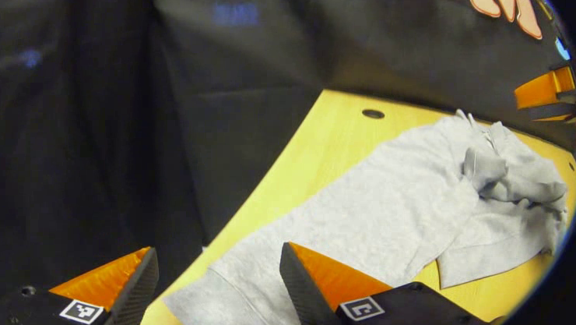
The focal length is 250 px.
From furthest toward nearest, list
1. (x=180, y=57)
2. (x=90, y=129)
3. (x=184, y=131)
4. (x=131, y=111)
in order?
(x=184, y=131) > (x=180, y=57) > (x=131, y=111) > (x=90, y=129)

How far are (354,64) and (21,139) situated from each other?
675 millimetres

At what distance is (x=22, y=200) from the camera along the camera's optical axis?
18.9 centimetres

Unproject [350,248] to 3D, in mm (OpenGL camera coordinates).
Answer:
(65, -93, -225)

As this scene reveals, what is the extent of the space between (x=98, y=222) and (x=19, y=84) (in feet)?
0.99

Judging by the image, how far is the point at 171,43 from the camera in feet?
1.52

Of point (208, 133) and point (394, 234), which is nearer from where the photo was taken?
point (394, 234)

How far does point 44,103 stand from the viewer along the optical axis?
190mm

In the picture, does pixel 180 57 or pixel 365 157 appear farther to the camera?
pixel 180 57

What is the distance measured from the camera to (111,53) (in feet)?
0.96

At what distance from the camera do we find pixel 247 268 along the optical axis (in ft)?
0.63

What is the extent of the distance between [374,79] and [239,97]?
0.35 meters

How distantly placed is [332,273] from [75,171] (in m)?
0.38

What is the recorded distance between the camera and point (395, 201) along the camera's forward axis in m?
0.28

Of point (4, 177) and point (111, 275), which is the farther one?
point (4, 177)

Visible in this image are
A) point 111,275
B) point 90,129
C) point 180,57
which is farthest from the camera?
point 180,57

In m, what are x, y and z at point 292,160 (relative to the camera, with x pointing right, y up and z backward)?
(0.007, 0.002, -0.355)

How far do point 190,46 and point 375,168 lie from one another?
0.48 m

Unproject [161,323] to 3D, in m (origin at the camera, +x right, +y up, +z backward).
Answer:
(-0.081, -0.143, -0.134)

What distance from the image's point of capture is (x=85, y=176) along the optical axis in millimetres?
294

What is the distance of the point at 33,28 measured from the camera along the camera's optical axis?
13.1cm

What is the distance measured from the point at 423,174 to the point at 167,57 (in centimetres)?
57.8

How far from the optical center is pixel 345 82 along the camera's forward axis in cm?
60.3
